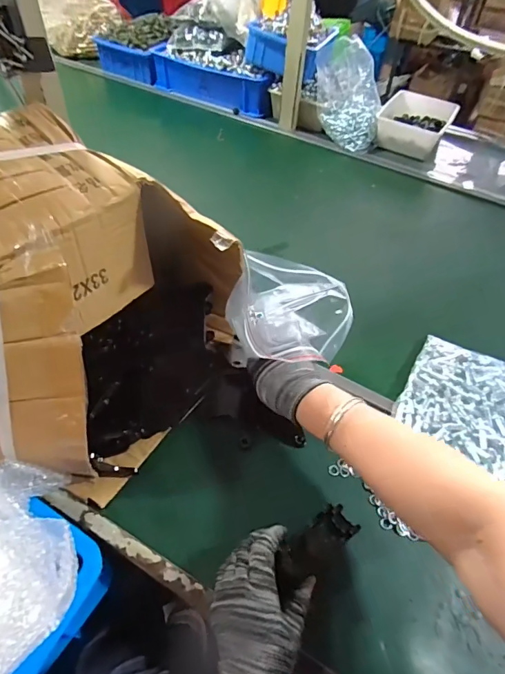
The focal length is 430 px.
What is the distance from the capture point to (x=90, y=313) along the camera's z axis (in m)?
0.43

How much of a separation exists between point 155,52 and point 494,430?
124.8cm

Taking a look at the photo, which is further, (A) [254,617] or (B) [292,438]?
(B) [292,438]

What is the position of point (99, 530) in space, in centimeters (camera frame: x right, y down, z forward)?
(-16.3, 20.7, 45.9)

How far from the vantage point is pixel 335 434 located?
1.419 feet

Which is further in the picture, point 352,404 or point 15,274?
point 352,404

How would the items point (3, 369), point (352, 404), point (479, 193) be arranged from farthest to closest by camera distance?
point (479, 193) > point (352, 404) > point (3, 369)

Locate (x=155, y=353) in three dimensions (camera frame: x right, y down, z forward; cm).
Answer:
(-11.9, 2.0, 52.5)

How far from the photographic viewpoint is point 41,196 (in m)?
0.36

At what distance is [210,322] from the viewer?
62.1 cm

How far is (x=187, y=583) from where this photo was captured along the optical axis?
43.5cm

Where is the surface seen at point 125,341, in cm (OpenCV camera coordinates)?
(-15.1, 0.5, 50.9)

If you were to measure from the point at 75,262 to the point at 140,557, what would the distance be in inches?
12.04

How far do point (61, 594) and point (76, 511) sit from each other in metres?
0.11

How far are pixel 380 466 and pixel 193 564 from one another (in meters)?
0.22

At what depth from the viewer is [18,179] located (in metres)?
0.37

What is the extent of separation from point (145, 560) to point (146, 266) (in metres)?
0.31

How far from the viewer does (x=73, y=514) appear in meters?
0.47

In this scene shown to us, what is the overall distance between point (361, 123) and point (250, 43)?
1.066 feet

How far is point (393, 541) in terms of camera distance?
0.47 meters

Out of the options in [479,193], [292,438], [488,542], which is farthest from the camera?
[479,193]

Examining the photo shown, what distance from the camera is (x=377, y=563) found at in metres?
0.46

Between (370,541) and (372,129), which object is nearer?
(370,541)
